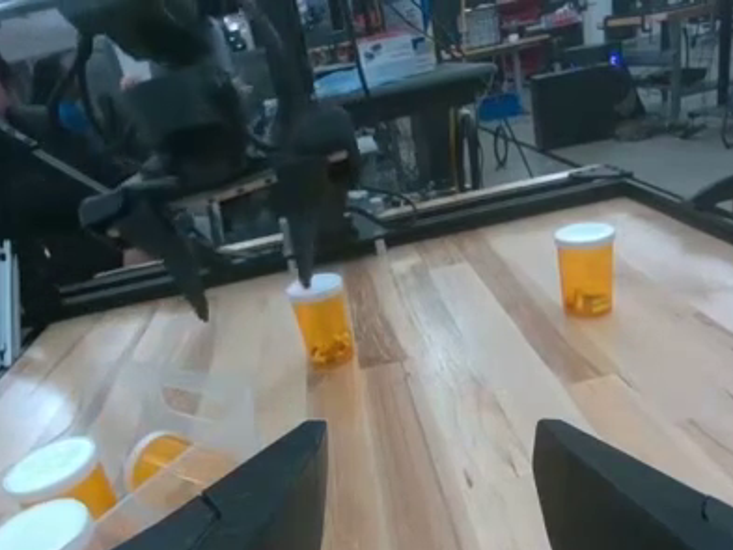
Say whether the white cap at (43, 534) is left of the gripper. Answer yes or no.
Yes.

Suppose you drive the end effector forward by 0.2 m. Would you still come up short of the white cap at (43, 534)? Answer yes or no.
No.

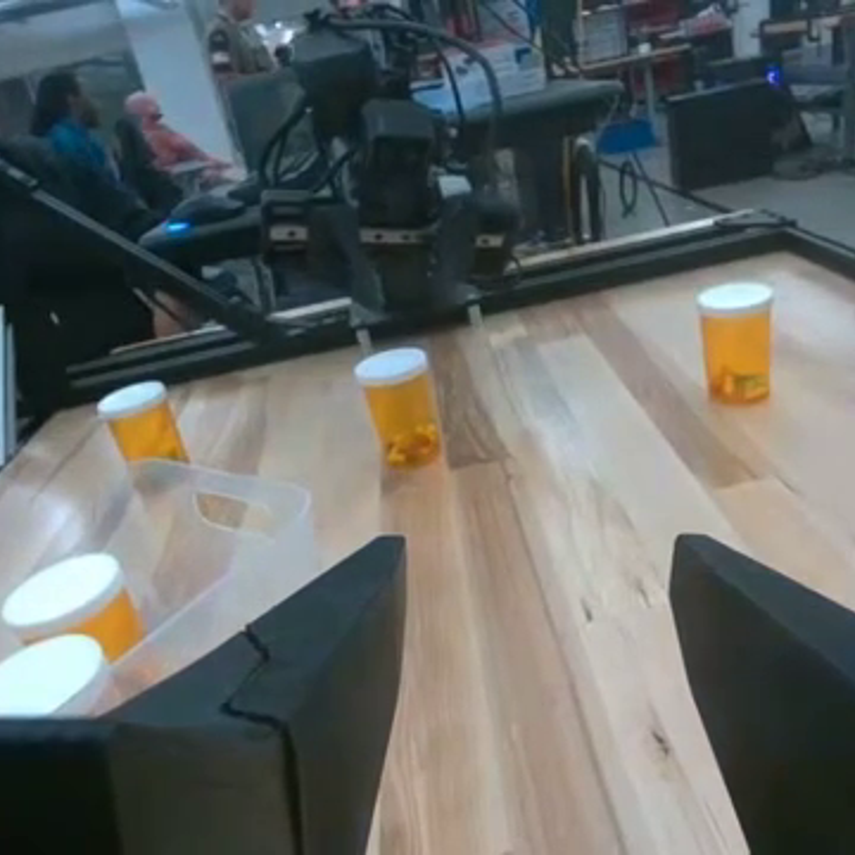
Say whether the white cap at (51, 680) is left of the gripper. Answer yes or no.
Yes.

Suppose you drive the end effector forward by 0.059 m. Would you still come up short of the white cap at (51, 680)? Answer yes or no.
Yes.

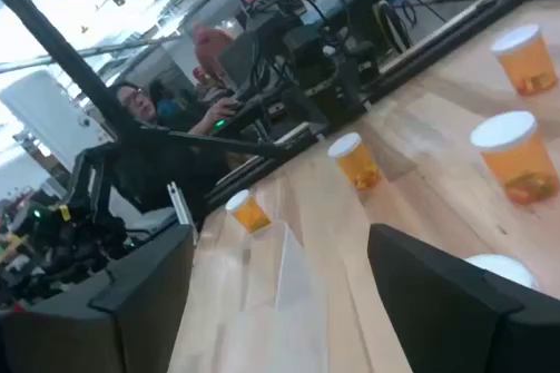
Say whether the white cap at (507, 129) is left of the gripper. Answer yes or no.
No.

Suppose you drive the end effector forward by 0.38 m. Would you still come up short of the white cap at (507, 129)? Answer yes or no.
No.

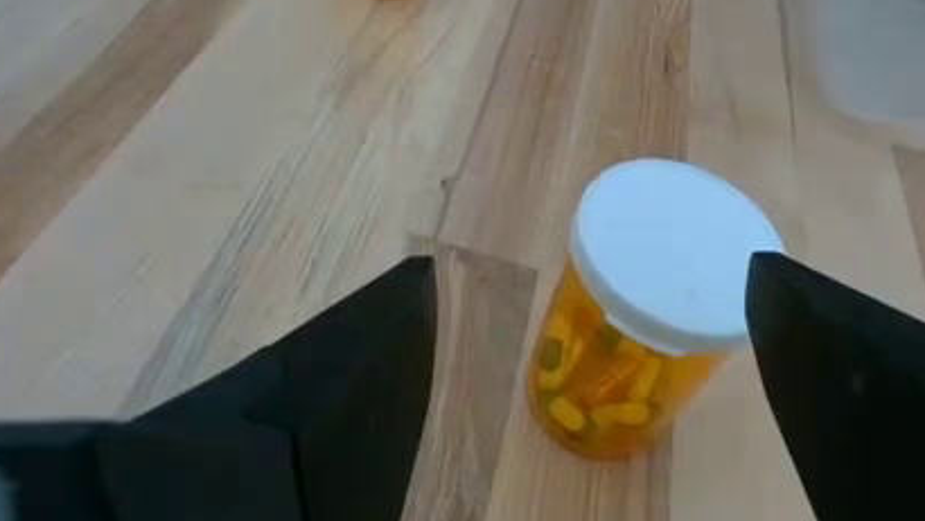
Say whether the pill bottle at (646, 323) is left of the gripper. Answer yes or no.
No.

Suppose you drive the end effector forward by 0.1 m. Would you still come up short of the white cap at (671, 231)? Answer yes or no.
No.

